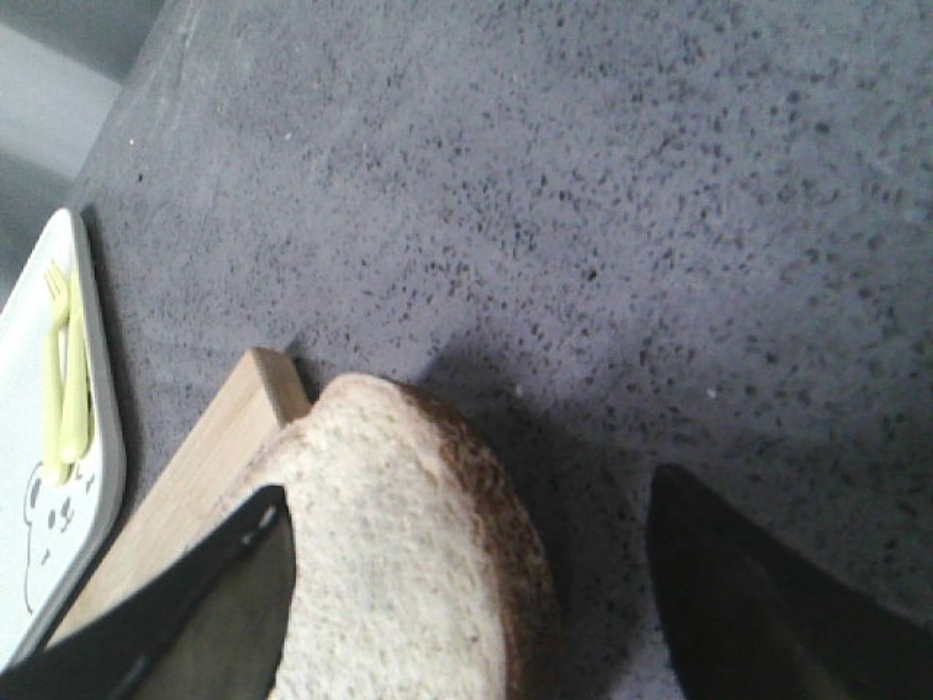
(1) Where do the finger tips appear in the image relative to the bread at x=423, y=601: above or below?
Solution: above
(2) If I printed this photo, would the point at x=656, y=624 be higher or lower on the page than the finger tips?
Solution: lower
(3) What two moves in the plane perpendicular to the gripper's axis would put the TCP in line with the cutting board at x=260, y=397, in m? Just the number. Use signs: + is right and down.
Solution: -0.071, 0.033
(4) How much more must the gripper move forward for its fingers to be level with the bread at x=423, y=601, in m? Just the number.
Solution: 0.021
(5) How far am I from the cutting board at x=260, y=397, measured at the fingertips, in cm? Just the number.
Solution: 14.3
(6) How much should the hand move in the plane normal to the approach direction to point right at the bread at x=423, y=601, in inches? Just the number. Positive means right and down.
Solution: -0.4, 1.3
